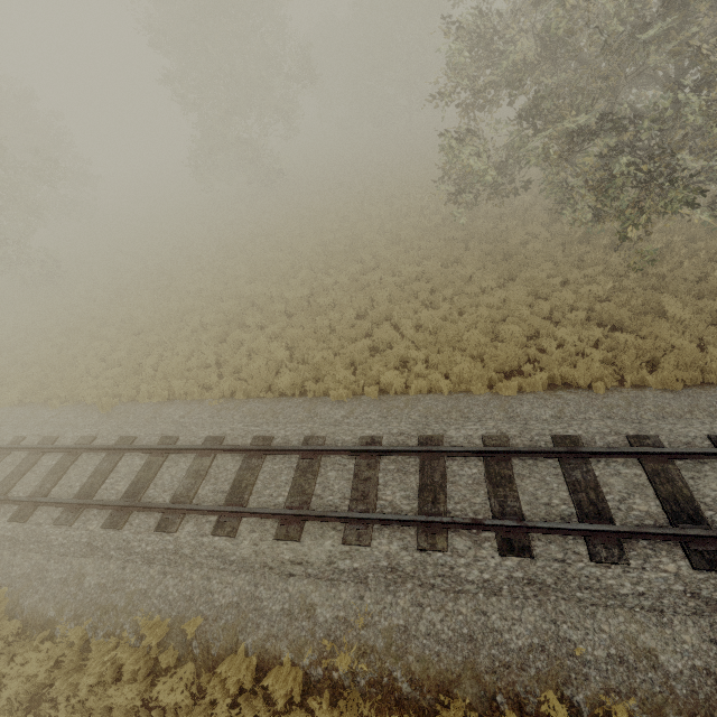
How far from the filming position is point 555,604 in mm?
5586

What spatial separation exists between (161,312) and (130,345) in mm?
2551

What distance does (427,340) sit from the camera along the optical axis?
11.4m

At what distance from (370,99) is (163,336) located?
34.7m

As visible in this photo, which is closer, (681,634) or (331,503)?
(681,634)

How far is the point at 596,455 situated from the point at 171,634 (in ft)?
28.1

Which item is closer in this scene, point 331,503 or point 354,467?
point 331,503

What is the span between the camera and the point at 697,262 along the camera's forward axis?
11.7 metres

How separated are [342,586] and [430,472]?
270 cm

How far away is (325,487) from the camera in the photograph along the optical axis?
771 cm

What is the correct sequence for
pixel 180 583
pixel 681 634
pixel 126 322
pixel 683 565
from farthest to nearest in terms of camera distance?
pixel 126 322 > pixel 180 583 > pixel 683 565 > pixel 681 634

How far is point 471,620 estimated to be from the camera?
18.5 ft

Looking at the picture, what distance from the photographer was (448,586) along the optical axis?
600 cm

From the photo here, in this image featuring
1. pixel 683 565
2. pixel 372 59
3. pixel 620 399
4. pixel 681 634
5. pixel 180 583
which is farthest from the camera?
pixel 372 59

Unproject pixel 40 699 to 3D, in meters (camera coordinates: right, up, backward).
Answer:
(-5.63, -6.04, -6.35)

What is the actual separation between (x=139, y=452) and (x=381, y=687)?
25.4 ft

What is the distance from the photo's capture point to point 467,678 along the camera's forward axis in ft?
17.1

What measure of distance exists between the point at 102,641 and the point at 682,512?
34.6ft

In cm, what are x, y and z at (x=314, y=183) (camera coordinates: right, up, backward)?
(-365, 1447, -2959)

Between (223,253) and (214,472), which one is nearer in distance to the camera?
(214,472)

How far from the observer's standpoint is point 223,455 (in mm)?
8945

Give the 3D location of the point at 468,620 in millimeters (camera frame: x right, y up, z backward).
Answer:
(1735, -4113, -5637)
